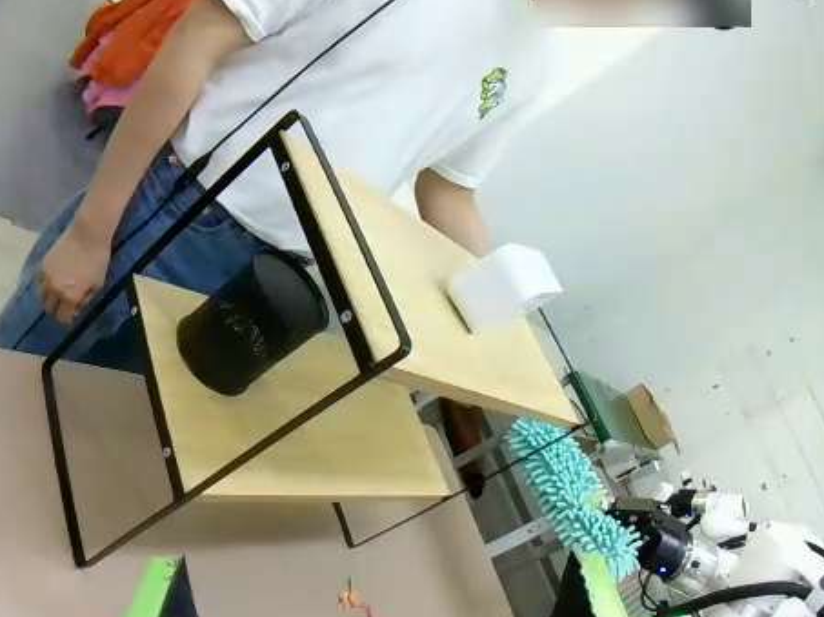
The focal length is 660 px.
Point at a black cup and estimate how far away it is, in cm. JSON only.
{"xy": [270, 308], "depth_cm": 48.7}
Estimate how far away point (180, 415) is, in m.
0.493
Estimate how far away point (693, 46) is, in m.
1.918
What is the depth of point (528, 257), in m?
0.517
